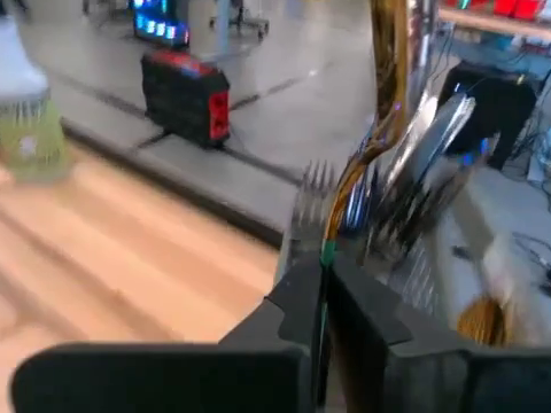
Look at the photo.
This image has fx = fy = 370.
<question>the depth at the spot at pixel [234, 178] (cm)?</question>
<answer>179.2cm.</answer>
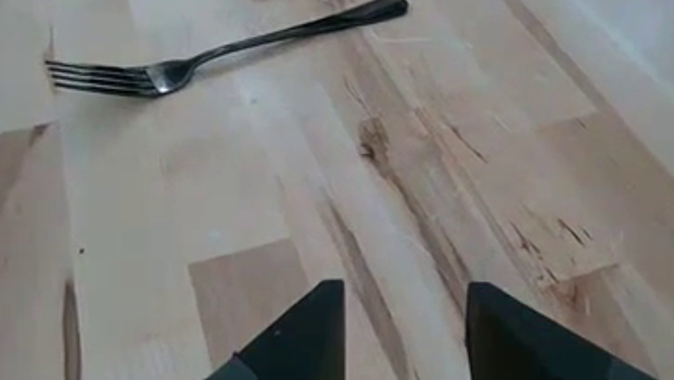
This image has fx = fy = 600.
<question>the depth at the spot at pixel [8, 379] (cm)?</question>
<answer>21.3cm.</answer>
